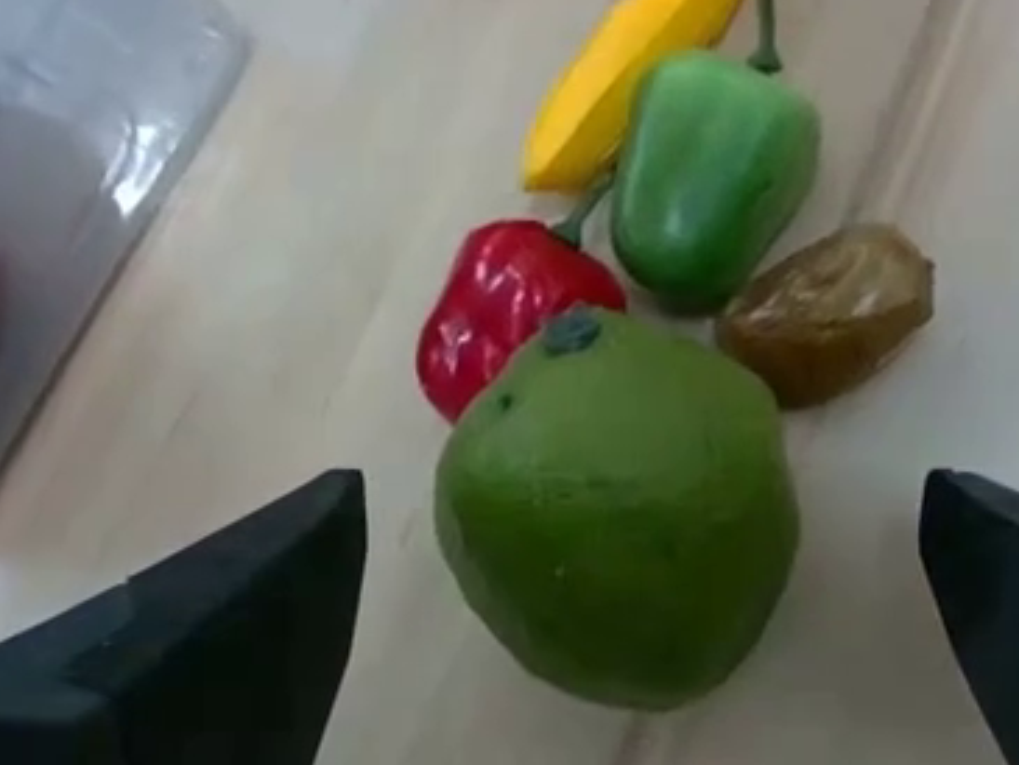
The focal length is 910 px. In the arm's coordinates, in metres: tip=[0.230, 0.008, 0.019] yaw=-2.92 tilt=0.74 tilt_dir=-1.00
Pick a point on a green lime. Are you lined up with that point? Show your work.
Green lime: at (618, 509)
Where the gripper would land if lowered vertically: (650, 506)
Error right in the image ≈ -0.001 m
Error up in the image ≈ -0.003 m
Image right, in the arm's axes = (cos(yaw), sin(yaw)) = (cos(-2.92), sin(-2.92)) = (-0.976, -0.220)
Image up, in the arm's axes = (-sin(yaw), cos(yaw)) = (0.220, -0.976)
Move = error right × image right + error up × image up = -0.001 × (-0.976, -0.220) + (-0.003) × (0.220, -0.976) = (0.000, 0.003) m
Target = tip + move = (0.230, 0.008) + (0.000, 0.003) = (0.230, 0.011) m
Length of the move = √(0.000² + 0.003²) = 0.003 m
Lined up (within 0.02 m)? 0.003 < 0.02, so yes
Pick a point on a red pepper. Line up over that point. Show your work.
Red pepper: at (501, 305)
Where the gripper would land if lowered vertically: (650, 506)
Error right in the image ≈ -0.024 m
Error up in the image ≈ 0.033 m
Image right, in the arm's axes = (cos(yaw), sin(yaw)) = (cos(-2.92), sin(-2.92)) = (-0.976, -0.220)
Image up, in the arm's axes = (-sin(yaw), cos(yaw)) = (0.220, -0.976)
Move = error right × image right + error up × image up = -0.024 × (-0.976, -0.220) + 0.033 × (0.220, -0.976) = (0.031, -0.027) m
Target = tip + move = (0.230, 0.008) + (0.031, -0.027) = (0.261, -0.019) m
Length of the move = √(0.031² + (-0.027)²) = 0.041 m
Lined up to begin with (within 0.02 m)? 0.041 ≥ 0.02, so no
